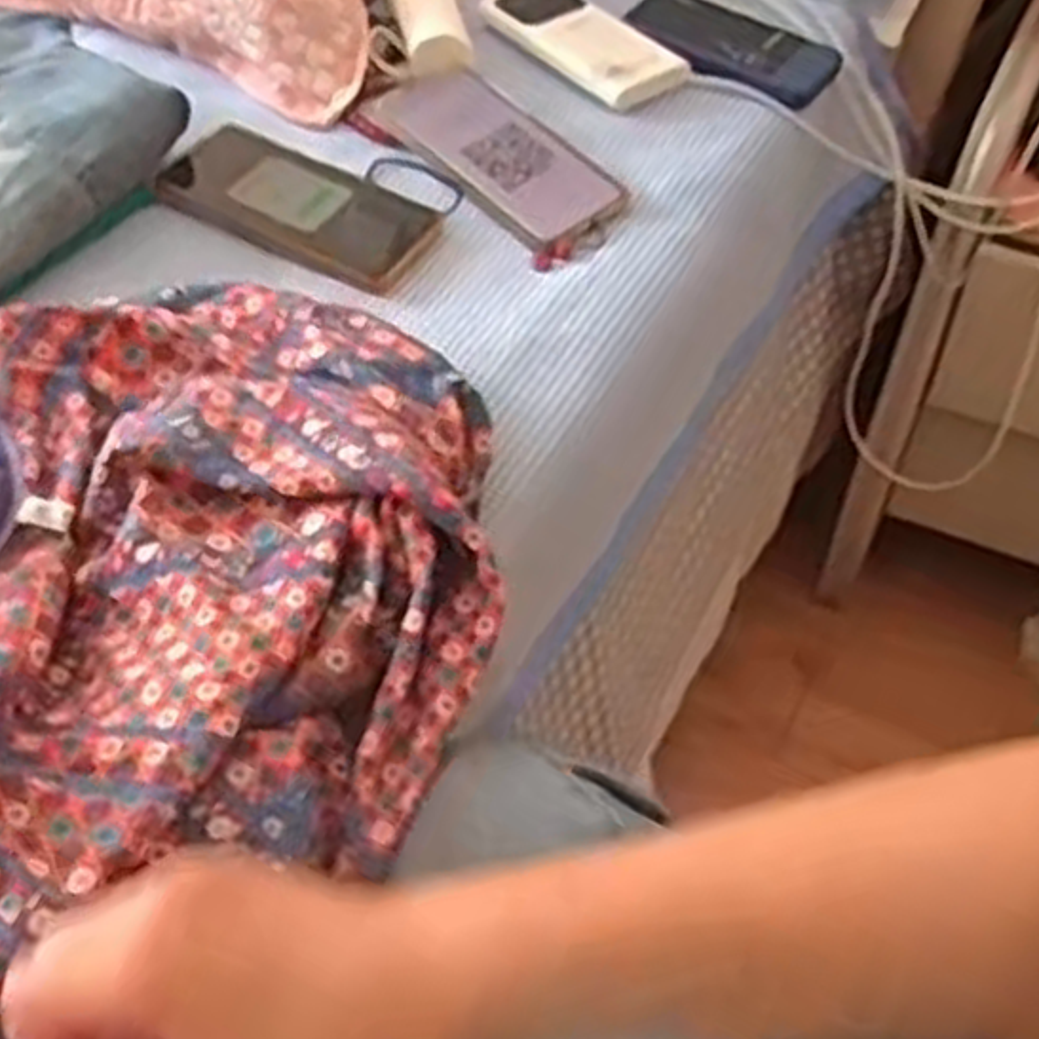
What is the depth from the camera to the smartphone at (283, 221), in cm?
83.7
